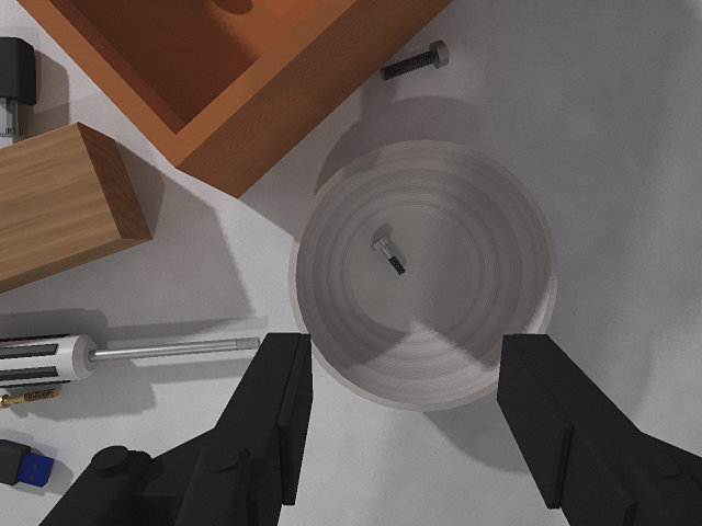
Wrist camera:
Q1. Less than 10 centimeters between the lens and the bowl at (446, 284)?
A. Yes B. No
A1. B. No

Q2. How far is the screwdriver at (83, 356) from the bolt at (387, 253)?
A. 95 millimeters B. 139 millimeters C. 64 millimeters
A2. B. 139 millimeters

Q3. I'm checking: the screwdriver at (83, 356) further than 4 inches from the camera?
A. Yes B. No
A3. A. Yes

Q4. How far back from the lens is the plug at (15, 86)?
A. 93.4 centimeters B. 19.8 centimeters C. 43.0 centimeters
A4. B. 19.8 centimeters

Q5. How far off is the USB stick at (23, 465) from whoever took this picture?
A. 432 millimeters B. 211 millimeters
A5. B. 211 millimeters

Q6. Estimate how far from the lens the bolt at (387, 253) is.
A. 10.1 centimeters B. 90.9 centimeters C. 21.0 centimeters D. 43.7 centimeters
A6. C. 21.0 centimeters

